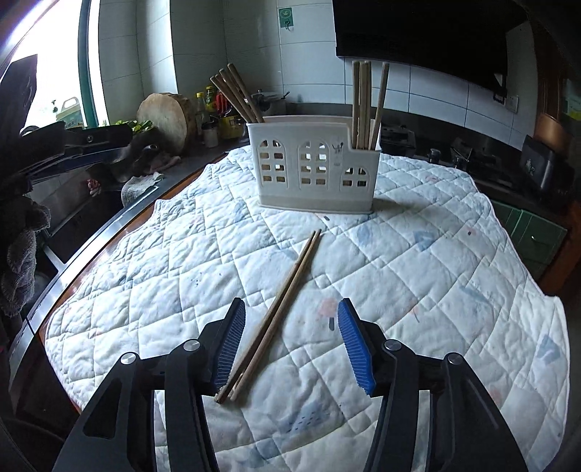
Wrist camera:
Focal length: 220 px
whats closer to the camera the spot at (303, 305) or the spot at (251, 378) the spot at (251, 378)
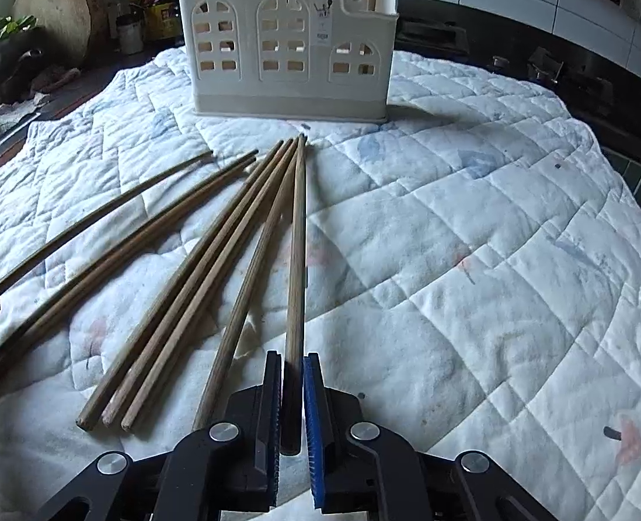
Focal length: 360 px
whats closer to the camera the lighter chopstick seen at (298, 256) or the spot at (171, 489) the spot at (171, 489)
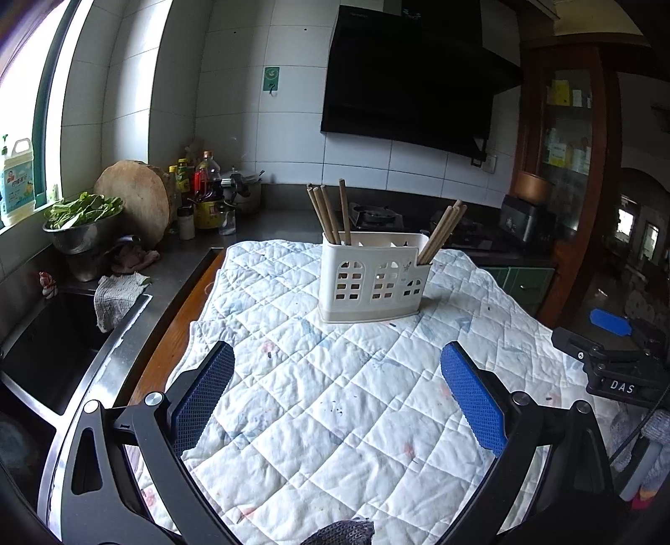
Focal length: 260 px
whats closer to the camera the quilted cloth seen at (335, 398) or the round chopping board seen at (134, 206) the quilted cloth
